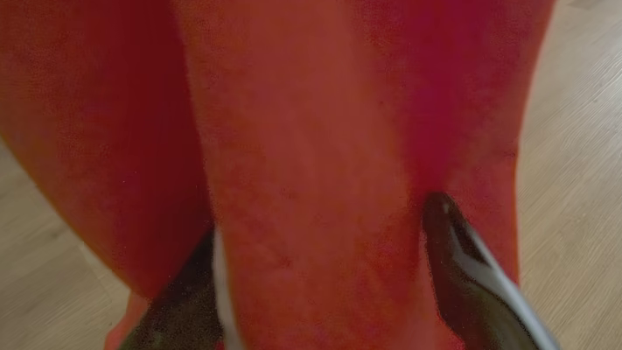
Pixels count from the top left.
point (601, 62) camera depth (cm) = 106.2
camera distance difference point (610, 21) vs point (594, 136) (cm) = 36.6
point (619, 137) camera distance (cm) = 84.5
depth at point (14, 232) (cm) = 84.5
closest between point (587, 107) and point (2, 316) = point (2, 316)
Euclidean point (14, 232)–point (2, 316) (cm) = 19.5
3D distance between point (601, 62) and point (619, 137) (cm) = 33.0
